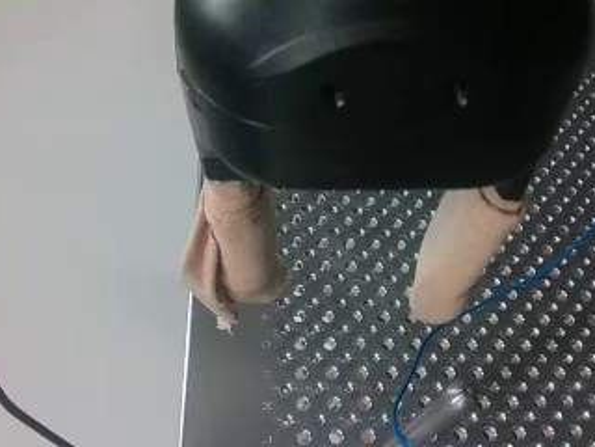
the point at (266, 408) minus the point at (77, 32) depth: -174 millimetres
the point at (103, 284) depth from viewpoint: 392 millimetres
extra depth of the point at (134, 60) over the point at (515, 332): 115 millimetres
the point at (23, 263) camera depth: 394 millimetres
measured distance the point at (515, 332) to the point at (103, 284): 293 millimetres
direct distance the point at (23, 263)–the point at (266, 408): 194 millimetres
